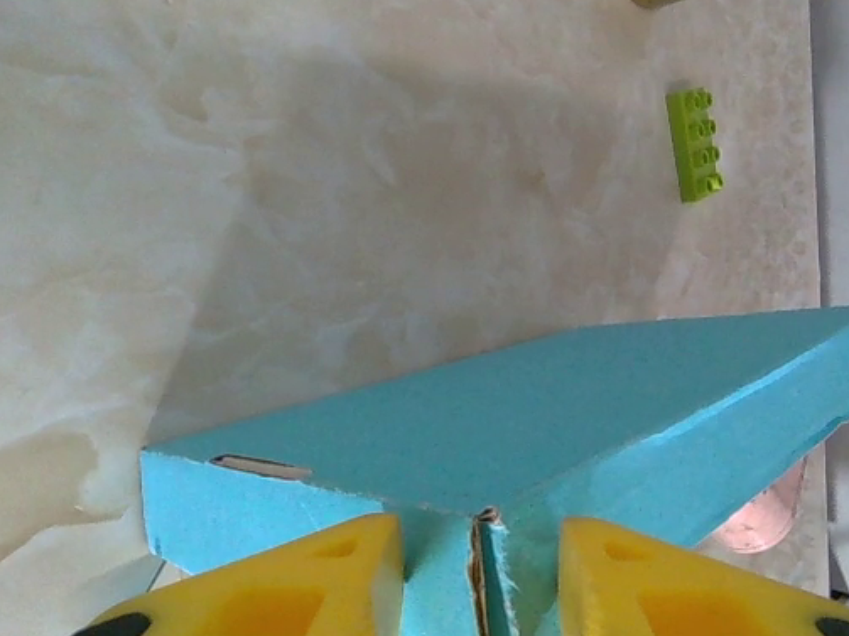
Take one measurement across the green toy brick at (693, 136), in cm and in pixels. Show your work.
Real span ~ 6.2 cm
Edges: (687, 90), (702, 198)
Span in pixels = sqrt((702 - 687)**2 + (198 - 90)**2) = 109 px
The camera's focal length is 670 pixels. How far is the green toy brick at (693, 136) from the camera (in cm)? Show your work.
Depth = focal length * real span / span in pixels = 670 * 6.2 / 109 = 38.1 cm
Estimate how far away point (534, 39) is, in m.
0.294
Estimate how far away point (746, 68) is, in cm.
46.1
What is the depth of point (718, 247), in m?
0.427
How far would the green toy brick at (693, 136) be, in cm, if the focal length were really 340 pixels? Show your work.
Depth = focal length * real span / span in pixels = 340 * 6.2 / 109 = 19.3 cm
